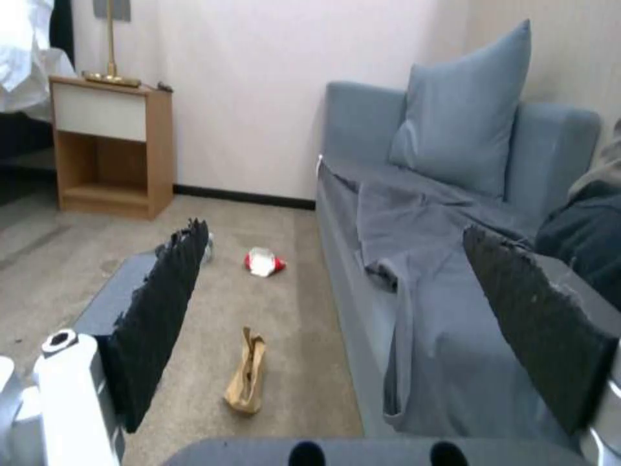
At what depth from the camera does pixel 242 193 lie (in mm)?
1882

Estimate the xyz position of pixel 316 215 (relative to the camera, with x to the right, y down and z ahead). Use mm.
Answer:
(25, -82, 1844)

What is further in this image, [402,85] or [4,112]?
[402,85]

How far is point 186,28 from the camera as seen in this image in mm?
1673

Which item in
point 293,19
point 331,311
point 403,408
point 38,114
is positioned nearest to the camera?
point 403,408

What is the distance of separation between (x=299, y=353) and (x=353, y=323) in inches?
10.33

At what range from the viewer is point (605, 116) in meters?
0.97

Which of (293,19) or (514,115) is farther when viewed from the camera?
(293,19)

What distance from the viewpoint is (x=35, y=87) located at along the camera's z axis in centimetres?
119.6

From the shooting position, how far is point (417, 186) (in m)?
1.12

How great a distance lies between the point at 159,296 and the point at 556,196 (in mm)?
1277

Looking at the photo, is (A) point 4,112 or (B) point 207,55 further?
(B) point 207,55

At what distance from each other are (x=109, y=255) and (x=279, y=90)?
1073 millimetres

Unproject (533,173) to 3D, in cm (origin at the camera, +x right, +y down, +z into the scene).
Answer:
(76.1, -15.6, 108.4)

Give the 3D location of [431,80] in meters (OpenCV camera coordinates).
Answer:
(0.561, -0.541, 1.480)

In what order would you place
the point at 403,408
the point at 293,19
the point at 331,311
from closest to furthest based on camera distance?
the point at 403,408
the point at 331,311
the point at 293,19

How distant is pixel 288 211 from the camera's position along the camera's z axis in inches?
72.86

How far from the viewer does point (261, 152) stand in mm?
1842

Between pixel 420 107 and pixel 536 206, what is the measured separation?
0.65 metres

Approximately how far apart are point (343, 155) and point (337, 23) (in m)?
0.54

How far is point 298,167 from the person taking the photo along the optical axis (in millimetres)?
1882

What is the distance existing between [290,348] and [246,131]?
3.878 feet

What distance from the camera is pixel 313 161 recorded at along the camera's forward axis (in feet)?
6.17
